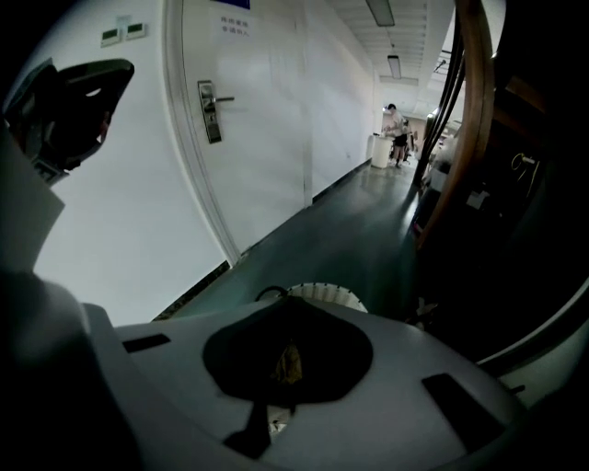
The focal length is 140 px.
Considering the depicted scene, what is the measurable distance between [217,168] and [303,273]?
848mm

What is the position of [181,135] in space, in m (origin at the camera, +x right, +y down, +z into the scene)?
(-0.519, -0.443, 0.461)

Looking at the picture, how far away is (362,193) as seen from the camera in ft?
5.984

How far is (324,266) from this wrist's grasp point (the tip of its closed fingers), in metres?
0.904

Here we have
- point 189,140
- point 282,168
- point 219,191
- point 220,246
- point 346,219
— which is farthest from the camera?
point 346,219

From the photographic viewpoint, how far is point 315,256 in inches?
40.96

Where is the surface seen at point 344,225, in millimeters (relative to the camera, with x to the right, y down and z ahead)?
(496, -49, 1299)

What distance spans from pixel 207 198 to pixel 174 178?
8.25 inches

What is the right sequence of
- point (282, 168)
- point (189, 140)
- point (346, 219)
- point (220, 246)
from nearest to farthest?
point (189, 140) < point (220, 246) < point (282, 168) < point (346, 219)

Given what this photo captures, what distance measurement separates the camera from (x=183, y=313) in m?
0.707

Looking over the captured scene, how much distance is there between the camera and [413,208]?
150.8 centimetres

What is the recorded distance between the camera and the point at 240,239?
3.342 ft

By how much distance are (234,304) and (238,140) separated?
100.4 centimetres

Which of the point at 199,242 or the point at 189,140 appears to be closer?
the point at 189,140

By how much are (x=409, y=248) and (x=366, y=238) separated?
40.6cm

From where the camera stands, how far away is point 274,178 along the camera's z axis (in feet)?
3.461

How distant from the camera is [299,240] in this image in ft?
3.885

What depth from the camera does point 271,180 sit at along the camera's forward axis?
1039 millimetres

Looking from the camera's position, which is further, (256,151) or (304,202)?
(304,202)

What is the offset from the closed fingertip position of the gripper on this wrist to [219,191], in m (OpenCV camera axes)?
(-0.434, -0.286, 0.646)

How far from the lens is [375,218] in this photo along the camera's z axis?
54.08 inches

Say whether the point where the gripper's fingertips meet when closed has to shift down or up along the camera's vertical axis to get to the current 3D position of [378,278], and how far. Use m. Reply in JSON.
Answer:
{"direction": "down", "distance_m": 0.273}

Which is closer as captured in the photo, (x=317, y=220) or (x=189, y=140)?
(x=189, y=140)

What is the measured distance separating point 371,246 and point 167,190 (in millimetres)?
1414

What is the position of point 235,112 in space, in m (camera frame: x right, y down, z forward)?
(-0.331, -0.670, 0.608)

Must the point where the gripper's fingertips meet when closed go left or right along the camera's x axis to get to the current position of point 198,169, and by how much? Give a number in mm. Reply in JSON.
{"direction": "left", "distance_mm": 485}

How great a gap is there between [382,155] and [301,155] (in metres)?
2.804
